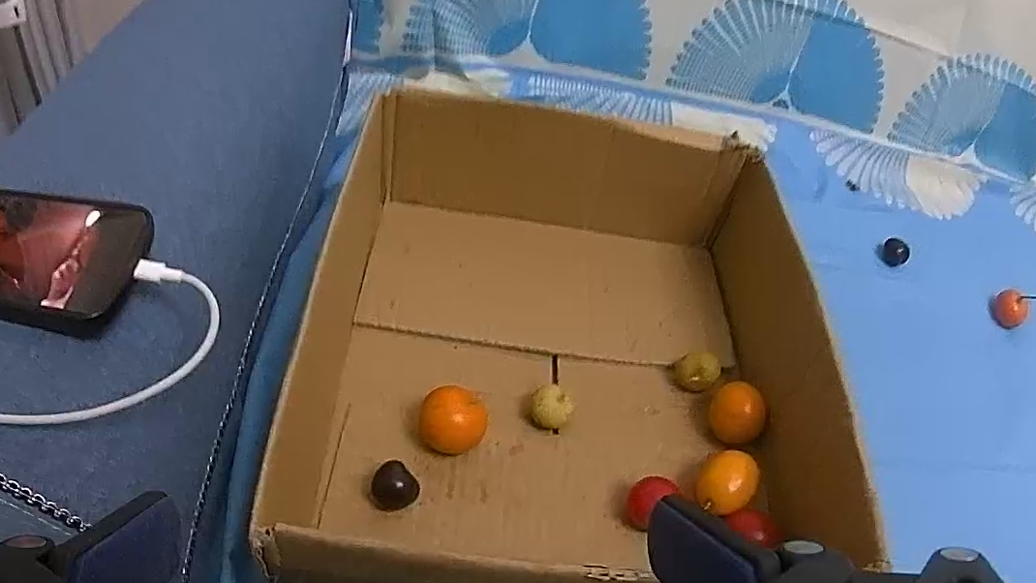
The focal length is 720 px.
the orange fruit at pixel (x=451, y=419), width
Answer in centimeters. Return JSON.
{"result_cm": 3.8}
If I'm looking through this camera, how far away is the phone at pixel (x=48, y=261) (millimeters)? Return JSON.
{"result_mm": 299}
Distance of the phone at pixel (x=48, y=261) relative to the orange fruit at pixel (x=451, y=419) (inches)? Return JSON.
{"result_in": 8.7}
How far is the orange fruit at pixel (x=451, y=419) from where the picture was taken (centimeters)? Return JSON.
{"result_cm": 38.8}
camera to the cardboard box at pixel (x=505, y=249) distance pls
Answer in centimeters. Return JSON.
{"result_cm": 52.3}
